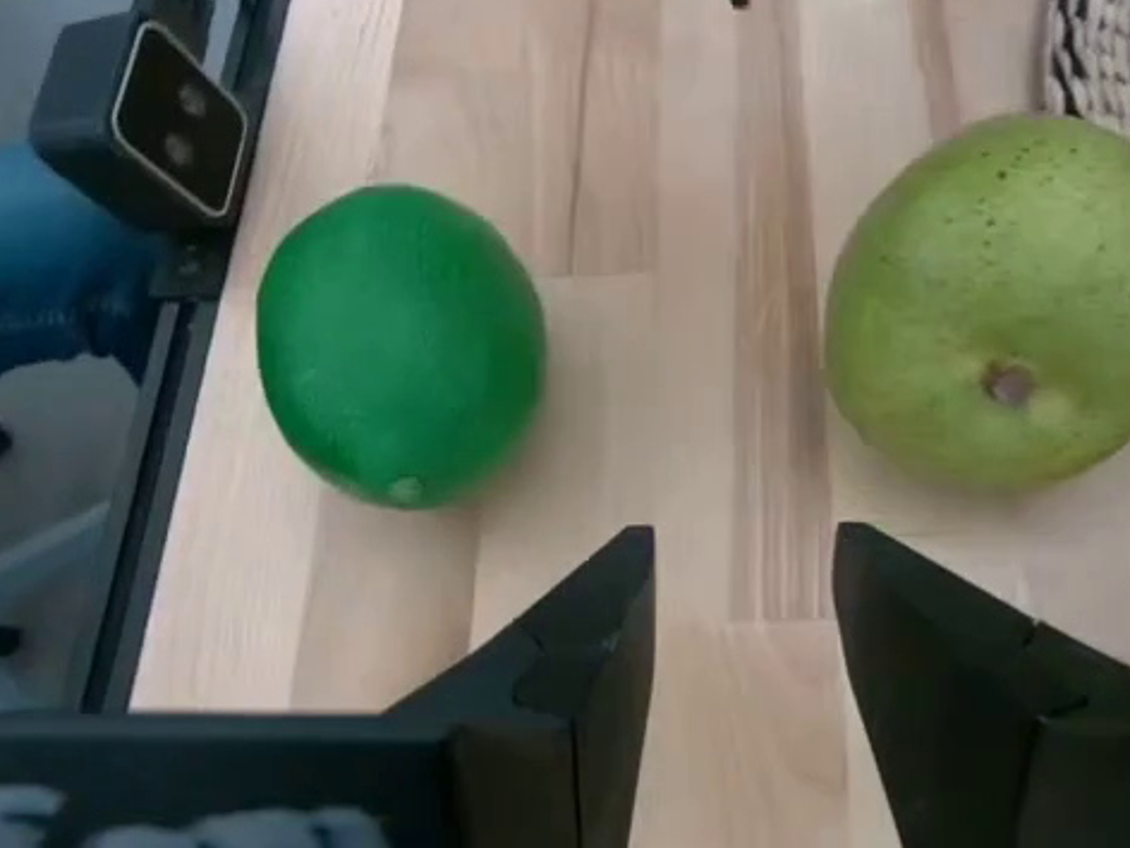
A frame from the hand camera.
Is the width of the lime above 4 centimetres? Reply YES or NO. YES
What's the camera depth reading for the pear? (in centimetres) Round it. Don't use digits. fourteen centimetres
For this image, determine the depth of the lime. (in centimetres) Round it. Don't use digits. sixteen centimetres
